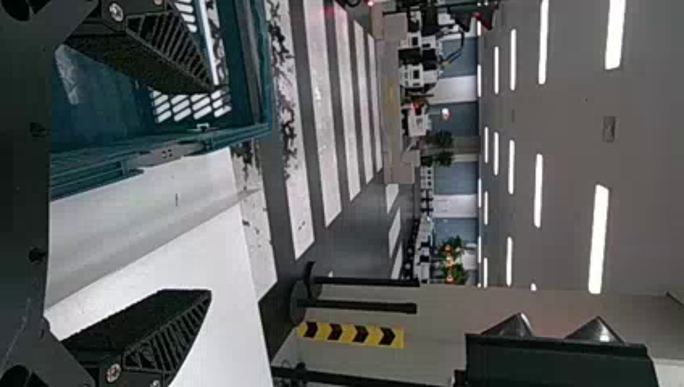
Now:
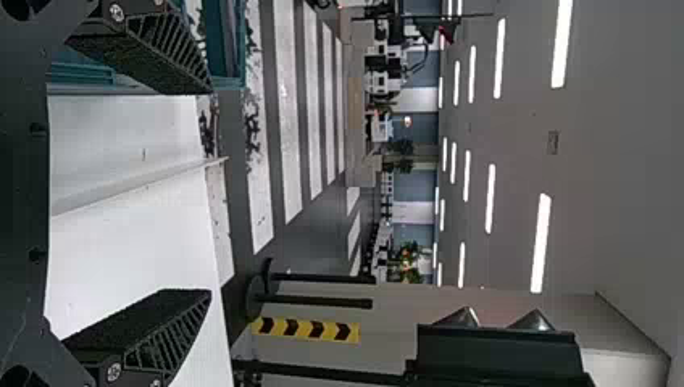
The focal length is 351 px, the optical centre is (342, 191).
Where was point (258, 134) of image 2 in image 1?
[295, 140]
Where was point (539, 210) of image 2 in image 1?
[595, 203]
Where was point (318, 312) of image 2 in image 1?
[362, 316]
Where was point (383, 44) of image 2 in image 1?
[416, 36]
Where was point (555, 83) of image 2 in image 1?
[610, 63]
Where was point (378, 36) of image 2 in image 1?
[411, 28]
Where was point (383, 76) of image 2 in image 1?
[418, 69]
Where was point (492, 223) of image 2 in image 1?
[541, 216]
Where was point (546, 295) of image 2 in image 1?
[607, 296]
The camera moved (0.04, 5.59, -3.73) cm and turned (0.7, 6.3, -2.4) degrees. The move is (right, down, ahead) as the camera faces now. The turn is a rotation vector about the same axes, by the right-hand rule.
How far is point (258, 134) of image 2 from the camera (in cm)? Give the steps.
Match in image 1: (295, 140)
Lens distortion: small
With the camera's turn undone = (295, 140) rotated by (-0.7, -6.3, 2.4) degrees = (257, 141)
Disparity in y = 141 − 134 = 7 px, too small to triangulate
Depth by eye ≈ 267.4 cm
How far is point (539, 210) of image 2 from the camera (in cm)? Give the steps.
Match in image 1: (595, 203)
Lens distortion: small
With the camera's turn undone = (595, 203) rotated by (-0.7, -6.3, 2.4) degrees = (540, 215)
Disparity in y = 215 − 210 = 5 px, too small to triangulate
Depth by eye ≈ 399.9 cm
